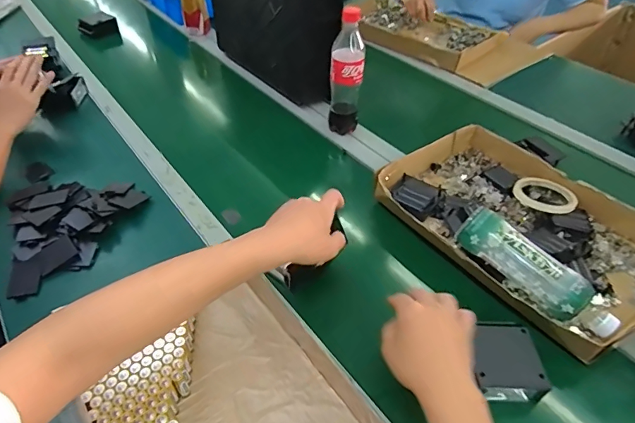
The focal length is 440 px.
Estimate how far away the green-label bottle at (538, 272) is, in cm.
59.8
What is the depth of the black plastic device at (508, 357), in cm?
53.7
